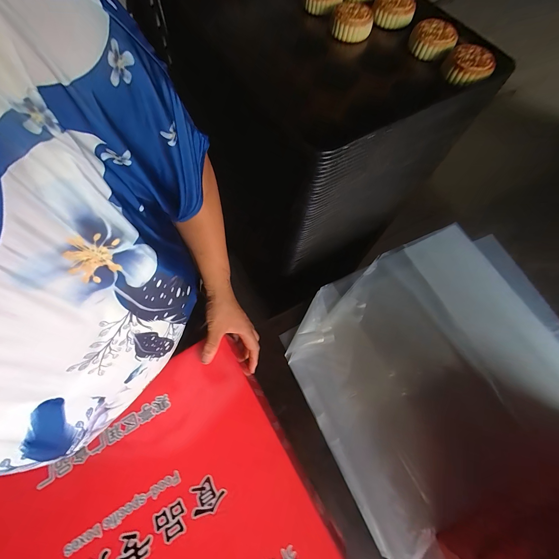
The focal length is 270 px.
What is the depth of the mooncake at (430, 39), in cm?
45.8
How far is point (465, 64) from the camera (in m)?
0.42
